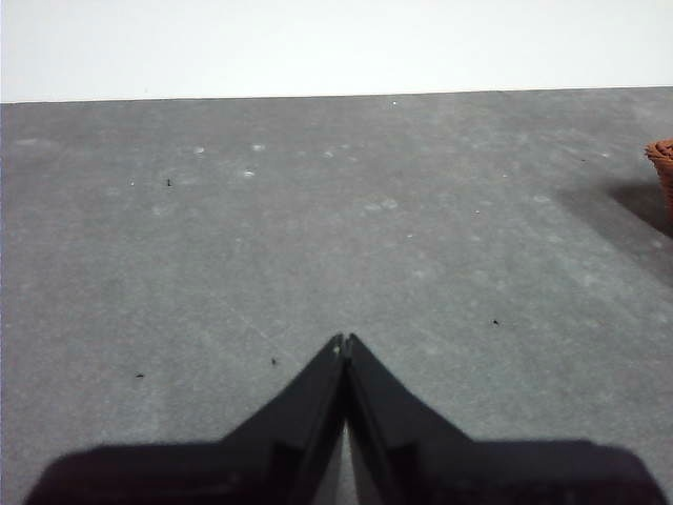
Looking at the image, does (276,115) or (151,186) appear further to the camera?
(276,115)

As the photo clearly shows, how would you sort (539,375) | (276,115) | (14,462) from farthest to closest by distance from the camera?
(276,115) → (539,375) → (14,462)

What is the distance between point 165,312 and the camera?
310mm

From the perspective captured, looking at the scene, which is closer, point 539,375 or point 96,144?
point 539,375

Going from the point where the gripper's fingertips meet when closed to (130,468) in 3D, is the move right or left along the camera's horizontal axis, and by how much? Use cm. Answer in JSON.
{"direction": "left", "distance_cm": 2.4}

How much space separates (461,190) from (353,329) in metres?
0.236

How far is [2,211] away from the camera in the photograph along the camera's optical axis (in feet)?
1.330

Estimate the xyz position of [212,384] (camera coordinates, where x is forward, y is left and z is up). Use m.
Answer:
(0.264, 0.073, -0.072)

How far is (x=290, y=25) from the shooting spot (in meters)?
0.673

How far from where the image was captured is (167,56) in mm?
659

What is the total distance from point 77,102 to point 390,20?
0.454 m

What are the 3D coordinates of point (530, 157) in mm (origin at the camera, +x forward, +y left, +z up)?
(561, -217, 113)

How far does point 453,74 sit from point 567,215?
41.2 centimetres

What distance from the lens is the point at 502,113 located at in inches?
27.48

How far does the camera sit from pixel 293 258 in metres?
0.368

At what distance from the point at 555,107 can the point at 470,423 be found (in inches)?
24.61

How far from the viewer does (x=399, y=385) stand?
9.7cm

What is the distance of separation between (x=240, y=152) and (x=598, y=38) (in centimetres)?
63.5

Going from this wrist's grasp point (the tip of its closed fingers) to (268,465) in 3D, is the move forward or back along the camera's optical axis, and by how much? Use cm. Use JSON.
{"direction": "back", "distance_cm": 7.9}

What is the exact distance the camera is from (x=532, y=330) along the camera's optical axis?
311 mm

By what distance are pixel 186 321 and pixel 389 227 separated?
189 mm

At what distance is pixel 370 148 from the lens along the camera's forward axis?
0.563 m

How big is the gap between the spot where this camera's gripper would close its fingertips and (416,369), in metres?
0.157

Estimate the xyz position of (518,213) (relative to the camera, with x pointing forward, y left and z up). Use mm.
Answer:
(445, -162, 38)

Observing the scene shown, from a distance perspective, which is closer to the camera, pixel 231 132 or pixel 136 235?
pixel 136 235

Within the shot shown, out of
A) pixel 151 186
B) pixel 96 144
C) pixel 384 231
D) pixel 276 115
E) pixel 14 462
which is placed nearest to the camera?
pixel 14 462

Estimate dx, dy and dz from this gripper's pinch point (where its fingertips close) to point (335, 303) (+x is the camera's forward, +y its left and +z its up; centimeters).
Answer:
(19.3, 0.6, -0.7)
